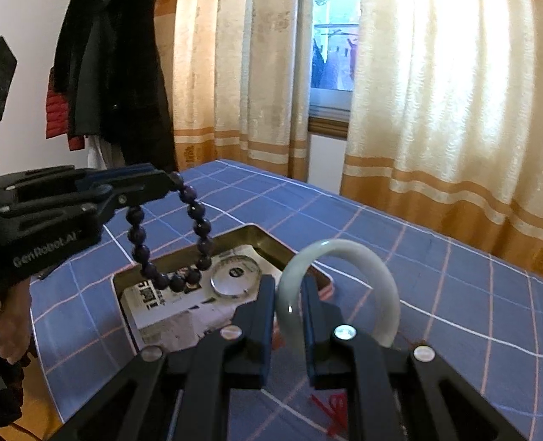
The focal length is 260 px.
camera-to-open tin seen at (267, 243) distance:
335 mm
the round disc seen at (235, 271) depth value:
318 mm
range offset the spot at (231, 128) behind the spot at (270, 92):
246 mm
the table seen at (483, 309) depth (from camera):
243 mm
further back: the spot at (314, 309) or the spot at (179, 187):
the spot at (179, 187)
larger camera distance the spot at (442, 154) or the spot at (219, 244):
the spot at (442, 154)
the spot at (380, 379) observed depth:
52 mm
